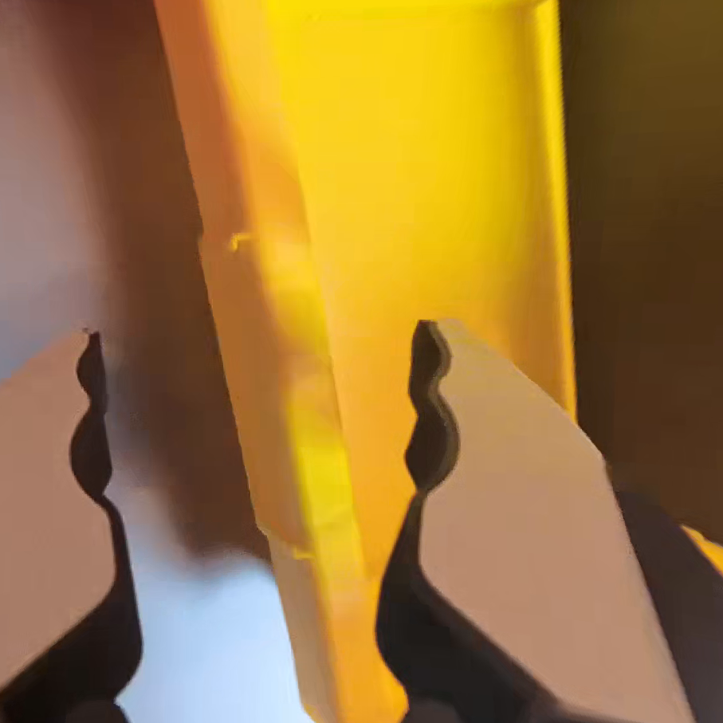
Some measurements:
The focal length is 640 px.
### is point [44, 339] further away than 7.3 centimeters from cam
Yes

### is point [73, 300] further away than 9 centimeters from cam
Yes

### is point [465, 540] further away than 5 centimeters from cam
Yes

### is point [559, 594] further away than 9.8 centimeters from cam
No

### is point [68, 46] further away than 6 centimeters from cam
Yes

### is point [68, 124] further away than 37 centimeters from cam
No

